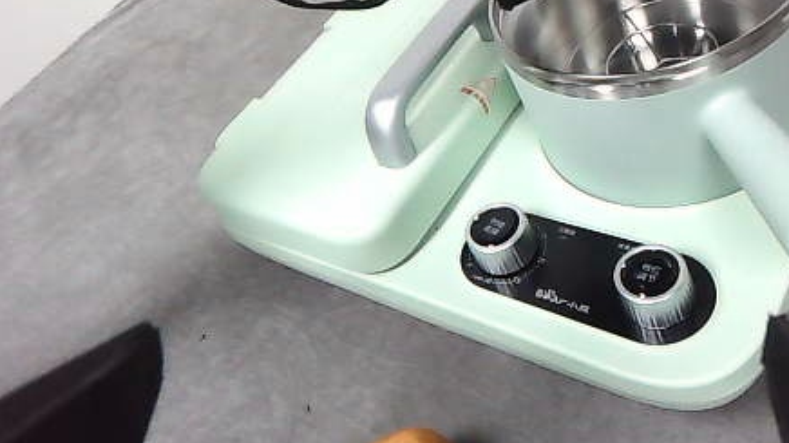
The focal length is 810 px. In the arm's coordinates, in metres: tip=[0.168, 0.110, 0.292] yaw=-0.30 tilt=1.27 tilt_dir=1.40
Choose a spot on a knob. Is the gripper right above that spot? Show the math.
Knob: at (502, 234)
Going straight down, the gripper lands: below the image
Error right in the image ≈ -0.053 m
Error up in the image ≈ 0.216 m
Image right, in the arm's axes = (cos(yaw), sin(yaw)) = (cos(-0.30), sin(-0.30)) = (0.955, -0.296)
Image up, in the arm's axes = (-sin(yaw), cos(yaw)) = (0.296, 0.955)
Move = error right × image right + error up × image up = -0.053 × (0.955, -0.296) + 0.216 × (0.296, 0.955) = (0.013, 0.222) m
New position = tip + move = (0.168, 0.110) + (0.013, 0.222) = (0.181, 0.332) m
Distance to move = √(0.013² + 0.222²) = 0.222 m
Lined up (within 0.02 m)? 0.222 ≥ 0.02, so no
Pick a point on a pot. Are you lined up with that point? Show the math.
Pot: at (670, 82)
Going straight down, the gripper lands: below the image
Error right in the image ≈ 0.046 m
Error up in the image ≈ 0.213 m
Image right, in the arm's axes = (cos(yaw), sin(yaw)) = (cos(-0.30), sin(-0.30)) = (0.955, -0.296)
Image up, in the arm's axes = (-sin(yaw), cos(yaw)) = (0.296, 0.955)
Move = error right × image right + error up × image up = 0.046 × (0.955, -0.296) + 0.213 × (0.296, 0.955) = (0.107, 0.190) m
New position = tip + move = (0.168, 0.110) + (0.107, 0.190) = (0.275, 0.300) m
Distance to move = √(0.107² + 0.190²) = 0.218 m
Lined up (within 0.02 m)? 0.218 ≥ 0.02, so no
